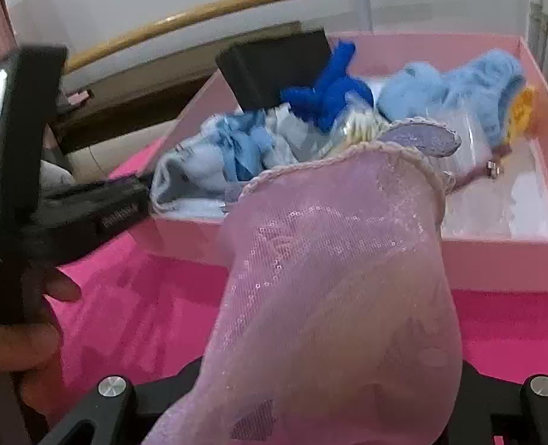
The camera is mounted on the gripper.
### Quick one: depth of the spot at pixel x=43, y=55 in mm? Roughly is fine.
137 millimetres

### Which has the lower depth value, the spot at pixel x=406, y=337 or the spot at pixel x=87, y=308?
the spot at pixel x=406, y=337

### Is it the spot at pixel x=342, y=296 or the spot at pixel x=395, y=15 that's closer to the camera?
the spot at pixel x=342, y=296

